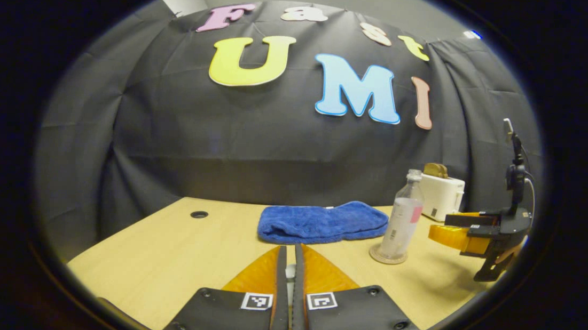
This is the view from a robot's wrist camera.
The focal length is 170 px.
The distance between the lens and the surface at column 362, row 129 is 60 cm.
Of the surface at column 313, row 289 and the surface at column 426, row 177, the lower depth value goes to the surface at column 313, row 289.
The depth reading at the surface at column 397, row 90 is 60 cm.
